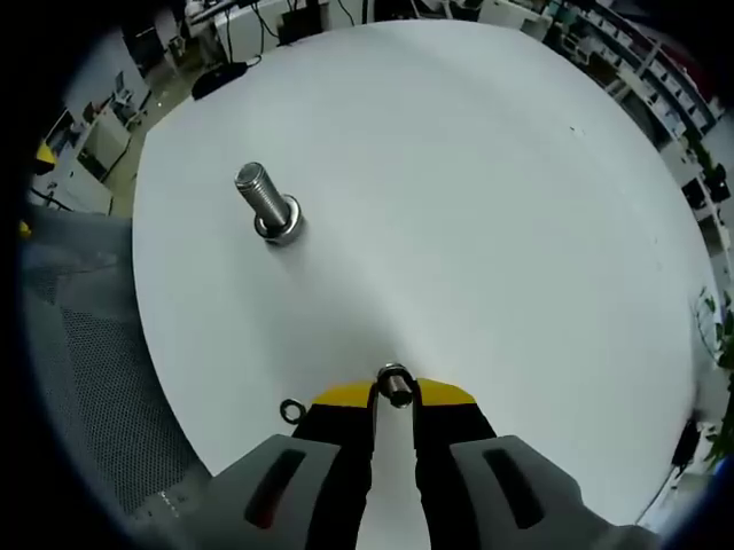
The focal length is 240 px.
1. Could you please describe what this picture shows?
A gripper with yellow-tipped fingers is at a small metal piece above a white table, with a larger threaded bolt and a small dark ring nearby and a cluttered office-like room in the background.
2. Camera-to-surface at column 286, row 118 range?
0.210 m
3. Which is farther away in this picture, the small silver washer seen at column 284, row 417 or the surface at column 314, row 181?
the surface at column 314, row 181
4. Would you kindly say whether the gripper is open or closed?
The gripper is nearly closed, with its fingertips around a small metal piece.
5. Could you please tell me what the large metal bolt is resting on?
The large metal bolt is standing on a white tabletop.
6. Give me the range from the camera to the shiny silver-grey threaded stud seen at column 267, row 206.
0.132 m
7. The shiny silver-grey threaded stud seen at column 267, row 206 and the small silver washer seen at column 284, row 417: distance?
0.139 m
